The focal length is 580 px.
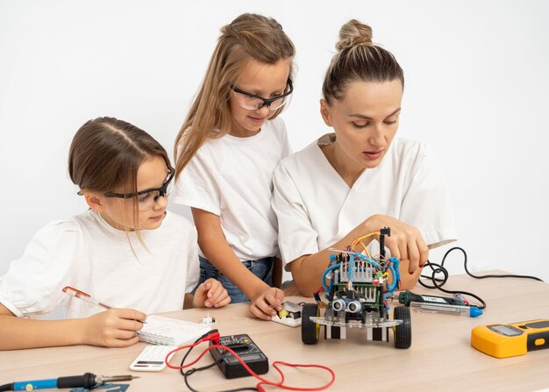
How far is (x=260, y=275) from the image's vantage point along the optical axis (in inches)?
77.4

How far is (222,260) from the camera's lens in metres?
1.76

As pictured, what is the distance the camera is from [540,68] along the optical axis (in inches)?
127

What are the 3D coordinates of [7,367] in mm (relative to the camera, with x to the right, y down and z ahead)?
(-526, 338, 1147)

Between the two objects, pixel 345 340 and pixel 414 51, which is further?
pixel 414 51

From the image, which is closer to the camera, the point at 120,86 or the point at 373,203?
the point at 373,203

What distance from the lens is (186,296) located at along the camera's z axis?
1.78m

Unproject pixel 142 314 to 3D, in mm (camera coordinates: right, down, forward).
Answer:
(-294, 264, 1300)

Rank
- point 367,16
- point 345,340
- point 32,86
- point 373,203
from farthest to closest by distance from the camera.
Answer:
point 367,16 → point 32,86 → point 373,203 → point 345,340

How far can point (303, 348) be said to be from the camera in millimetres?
1214

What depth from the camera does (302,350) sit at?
1204 millimetres

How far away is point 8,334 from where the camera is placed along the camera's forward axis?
4.02 feet

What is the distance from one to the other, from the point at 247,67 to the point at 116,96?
0.79 metres

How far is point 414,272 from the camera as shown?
143 centimetres

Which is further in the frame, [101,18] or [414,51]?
[414,51]

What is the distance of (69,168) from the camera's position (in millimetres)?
1564

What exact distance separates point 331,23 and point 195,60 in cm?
69

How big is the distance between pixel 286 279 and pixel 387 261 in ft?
4.71

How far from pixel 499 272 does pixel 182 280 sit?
0.96 metres

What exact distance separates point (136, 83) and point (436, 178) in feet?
4.14

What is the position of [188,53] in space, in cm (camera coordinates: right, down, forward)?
(-35, -59, 239)

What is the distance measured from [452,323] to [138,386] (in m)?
0.72

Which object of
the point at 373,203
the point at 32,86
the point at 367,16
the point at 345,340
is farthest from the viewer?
the point at 367,16
